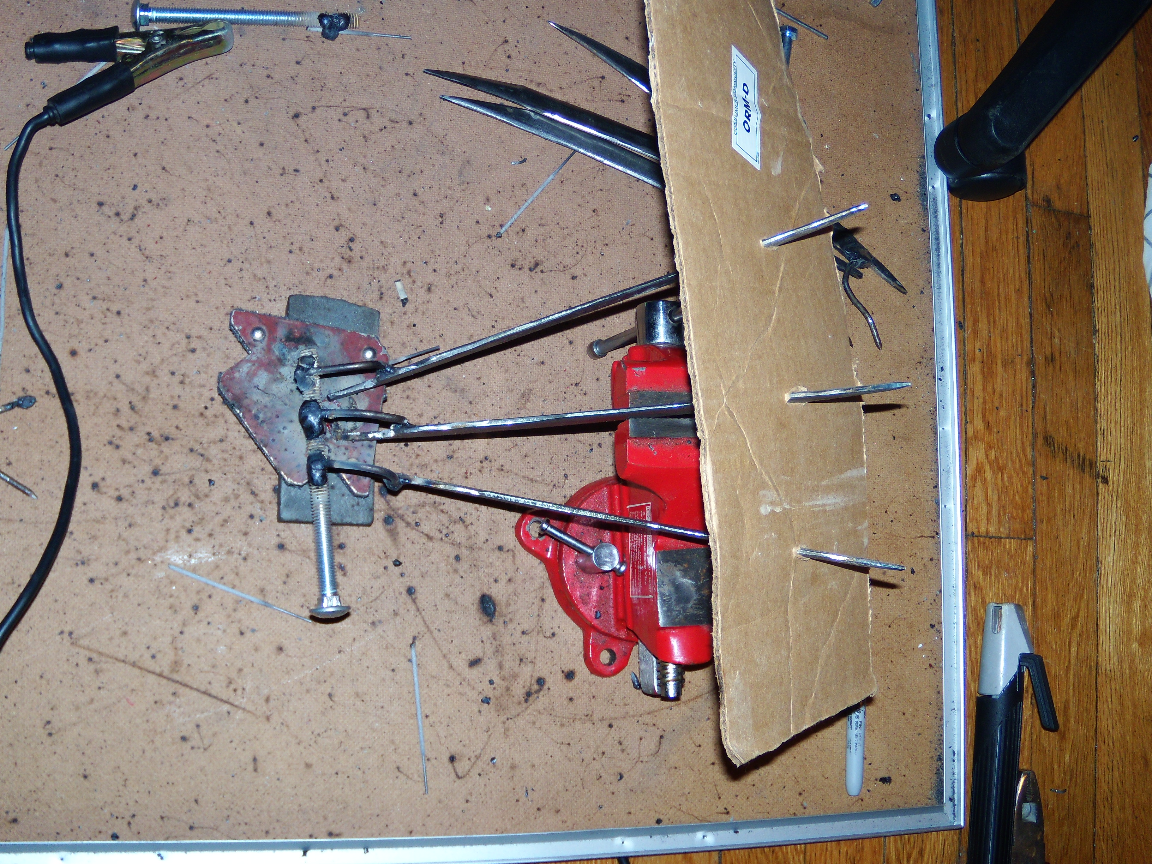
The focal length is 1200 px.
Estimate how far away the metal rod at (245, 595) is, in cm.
61.9
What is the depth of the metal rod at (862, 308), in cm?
74.2
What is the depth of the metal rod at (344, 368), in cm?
60.0
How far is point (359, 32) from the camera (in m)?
0.669
